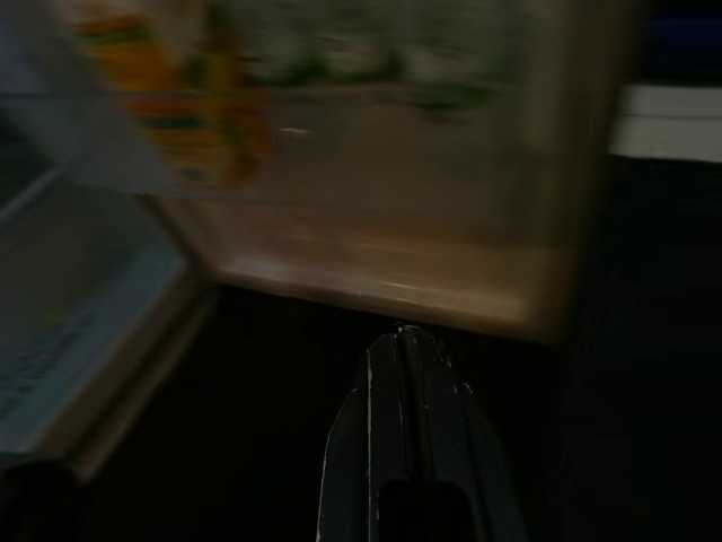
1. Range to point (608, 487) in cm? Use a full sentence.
The z-distance from the camera to point (608, 487) is 30.8 centimetres.
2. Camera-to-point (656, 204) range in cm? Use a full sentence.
From the lens, point (656, 204) is about 45.1 centimetres away.
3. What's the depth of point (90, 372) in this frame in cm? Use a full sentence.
Measured from the camera, point (90, 372) is 46.8 centimetres away.
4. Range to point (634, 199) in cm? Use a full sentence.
The distance from the camera to point (634, 199) is 46.3 centimetres.
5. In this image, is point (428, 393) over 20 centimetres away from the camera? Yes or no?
No
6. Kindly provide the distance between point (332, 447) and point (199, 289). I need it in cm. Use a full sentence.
Measured point to point, point (332, 447) and point (199, 289) are 49.6 centimetres apart.
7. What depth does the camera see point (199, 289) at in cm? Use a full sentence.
The z-distance from the camera to point (199, 289) is 53.8 centimetres.
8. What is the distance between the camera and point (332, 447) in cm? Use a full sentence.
Seen from the camera, point (332, 447) lies at a depth of 7.8 centimetres.
